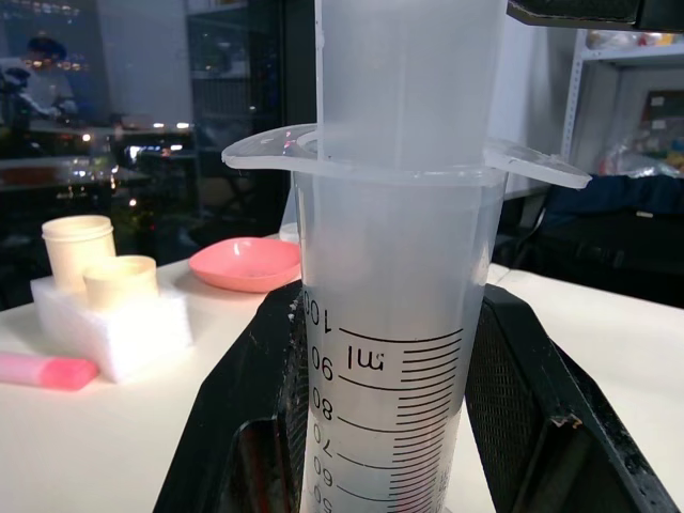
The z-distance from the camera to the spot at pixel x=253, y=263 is 60.3cm.
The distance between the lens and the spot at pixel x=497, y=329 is 7.4cm.
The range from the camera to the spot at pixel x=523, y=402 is 6.3cm.
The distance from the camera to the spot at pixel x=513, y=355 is 6.7cm.
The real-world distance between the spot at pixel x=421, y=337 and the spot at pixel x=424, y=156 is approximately 2.9cm.
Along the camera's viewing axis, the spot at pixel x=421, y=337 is 7.0cm out.
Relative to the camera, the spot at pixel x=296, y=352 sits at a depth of 7.5cm.
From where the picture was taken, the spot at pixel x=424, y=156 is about 6.3cm away.
